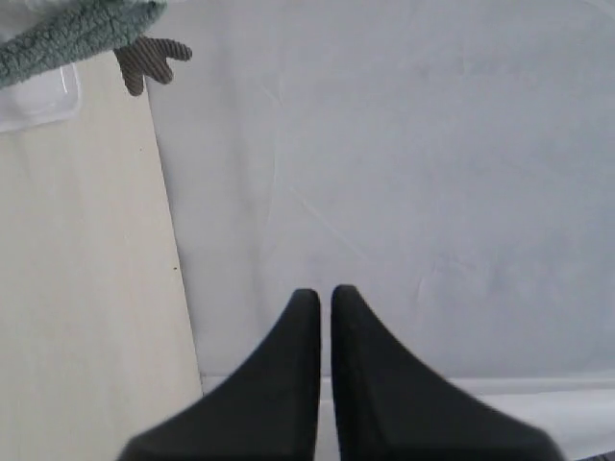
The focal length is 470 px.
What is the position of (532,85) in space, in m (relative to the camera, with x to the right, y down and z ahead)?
(0.310, -0.172, 0.656)

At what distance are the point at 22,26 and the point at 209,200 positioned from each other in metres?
0.42

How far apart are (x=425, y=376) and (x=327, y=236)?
2.097 ft

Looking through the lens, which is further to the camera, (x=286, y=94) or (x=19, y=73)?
(x=286, y=94)

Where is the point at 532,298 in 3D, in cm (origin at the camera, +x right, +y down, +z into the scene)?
(34.4, 13.3, 72.8)

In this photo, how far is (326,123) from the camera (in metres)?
0.68

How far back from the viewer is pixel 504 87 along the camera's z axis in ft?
2.16

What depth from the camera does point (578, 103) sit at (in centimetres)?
65.9

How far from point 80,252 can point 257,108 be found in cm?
32.5

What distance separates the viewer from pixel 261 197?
70.3 cm

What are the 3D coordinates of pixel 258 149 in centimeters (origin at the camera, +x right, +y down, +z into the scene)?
(-7.0, -9.0, 68.7)

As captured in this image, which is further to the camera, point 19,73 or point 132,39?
point 132,39

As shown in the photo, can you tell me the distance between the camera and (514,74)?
654mm

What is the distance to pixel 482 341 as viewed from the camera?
2.449 ft

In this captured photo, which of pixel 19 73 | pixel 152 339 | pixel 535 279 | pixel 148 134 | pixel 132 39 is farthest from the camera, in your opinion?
pixel 535 279

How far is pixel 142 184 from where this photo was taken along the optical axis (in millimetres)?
613

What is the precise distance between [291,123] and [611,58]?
17.40 inches

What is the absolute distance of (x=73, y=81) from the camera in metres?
0.45

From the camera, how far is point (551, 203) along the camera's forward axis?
27.24 inches

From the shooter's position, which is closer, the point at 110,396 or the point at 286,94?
the point at 110,396

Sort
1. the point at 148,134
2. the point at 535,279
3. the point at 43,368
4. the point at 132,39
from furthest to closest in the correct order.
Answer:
the point at 535,279 → the point at 148,134 → the point at 43,368 → the point at 132,39

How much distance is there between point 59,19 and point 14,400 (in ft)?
0.87

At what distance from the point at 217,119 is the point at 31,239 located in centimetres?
34.8
